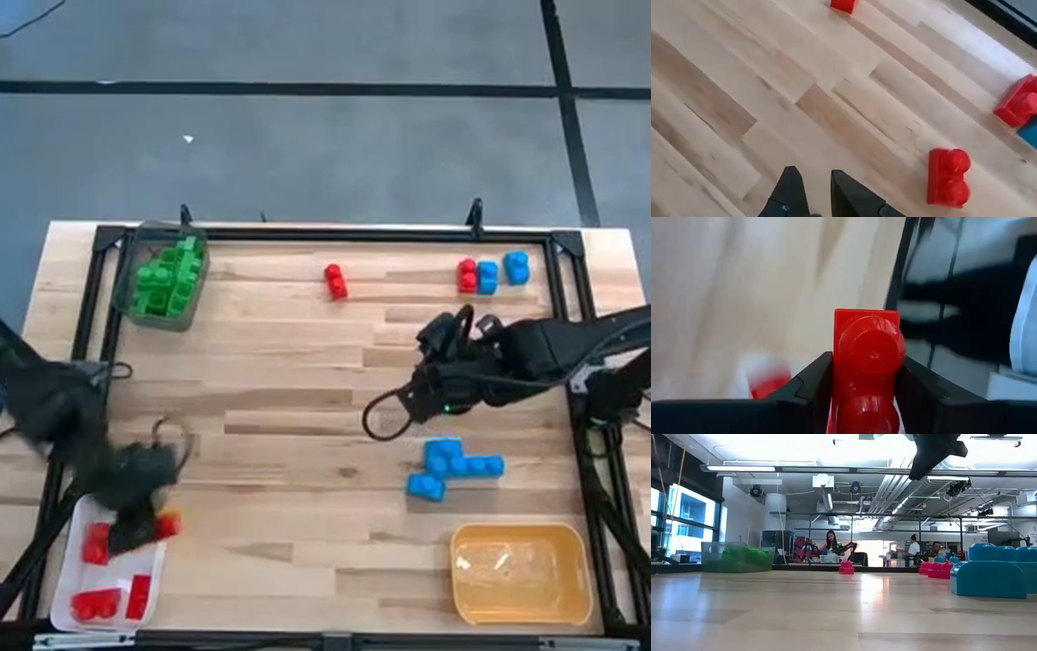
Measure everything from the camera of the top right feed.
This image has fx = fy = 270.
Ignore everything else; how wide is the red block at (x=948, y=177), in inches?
1.5
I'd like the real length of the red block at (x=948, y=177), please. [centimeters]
6.1
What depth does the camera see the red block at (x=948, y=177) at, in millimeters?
290
